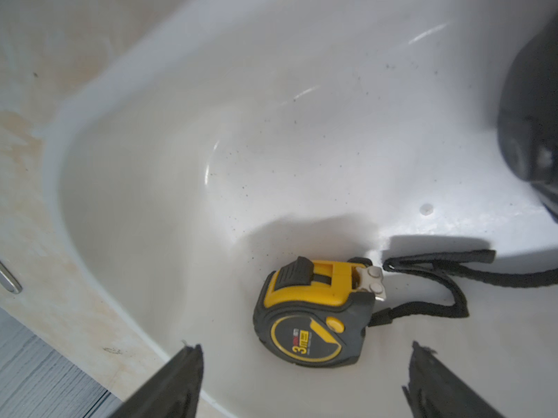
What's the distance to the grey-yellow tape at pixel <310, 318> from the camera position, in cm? 10.7 cm
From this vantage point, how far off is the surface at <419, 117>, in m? 0.087 m
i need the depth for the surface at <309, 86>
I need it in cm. 9.3 cm
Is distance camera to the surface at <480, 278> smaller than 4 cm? no
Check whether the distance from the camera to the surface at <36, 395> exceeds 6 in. yes
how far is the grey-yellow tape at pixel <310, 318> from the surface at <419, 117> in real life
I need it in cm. 9.2 cm
